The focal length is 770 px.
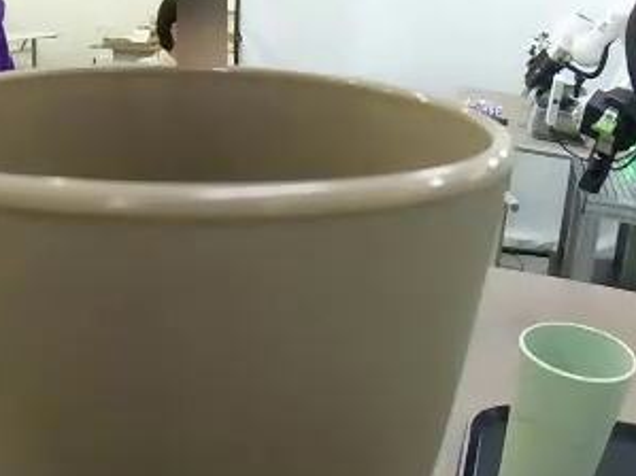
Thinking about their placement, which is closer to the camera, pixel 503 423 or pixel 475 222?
pixel 475 222

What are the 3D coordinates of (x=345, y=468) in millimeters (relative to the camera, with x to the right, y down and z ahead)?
(3, 22, 72)

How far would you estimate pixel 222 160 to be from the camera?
117 millimetres

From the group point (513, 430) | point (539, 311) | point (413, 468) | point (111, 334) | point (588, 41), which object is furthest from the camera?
point (588, 41)

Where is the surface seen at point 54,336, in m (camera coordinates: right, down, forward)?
(-0.020, 0.008, 0.057)

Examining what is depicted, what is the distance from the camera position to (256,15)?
2.952 meters

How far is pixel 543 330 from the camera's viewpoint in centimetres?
55.0

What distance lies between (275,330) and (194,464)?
15 millimetres

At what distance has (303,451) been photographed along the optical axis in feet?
0.221

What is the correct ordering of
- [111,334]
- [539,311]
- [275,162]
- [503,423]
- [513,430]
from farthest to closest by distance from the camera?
1. [539,311]
2. [503,423]
3. [513,430]
4. [275,162]
5. [111,334]

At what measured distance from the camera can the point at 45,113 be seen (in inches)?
4.11

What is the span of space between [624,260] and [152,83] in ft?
7.741

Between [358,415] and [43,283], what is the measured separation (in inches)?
1.21

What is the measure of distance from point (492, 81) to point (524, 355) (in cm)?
240.1

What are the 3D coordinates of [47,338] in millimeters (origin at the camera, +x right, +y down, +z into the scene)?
(-21, 8, 57)

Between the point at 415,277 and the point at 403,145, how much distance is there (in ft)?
0.134

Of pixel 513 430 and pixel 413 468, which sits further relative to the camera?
pixel 513 430

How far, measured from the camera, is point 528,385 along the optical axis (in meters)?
0.498

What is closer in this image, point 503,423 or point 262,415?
point 262,415

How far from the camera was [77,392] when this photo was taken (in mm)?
60

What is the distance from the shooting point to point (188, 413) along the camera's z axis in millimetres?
61

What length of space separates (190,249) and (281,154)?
6.2cm

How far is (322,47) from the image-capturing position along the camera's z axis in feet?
9.577
